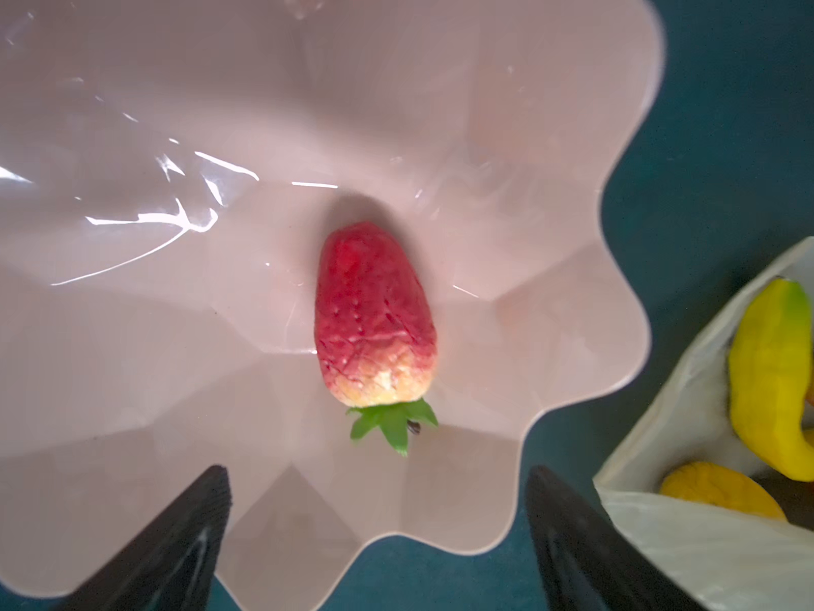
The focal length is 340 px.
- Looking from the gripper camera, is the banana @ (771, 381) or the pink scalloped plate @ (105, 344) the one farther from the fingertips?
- the banana
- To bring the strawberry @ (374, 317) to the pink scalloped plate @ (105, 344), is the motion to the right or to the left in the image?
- left
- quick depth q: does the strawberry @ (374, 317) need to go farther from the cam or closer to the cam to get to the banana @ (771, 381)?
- farther
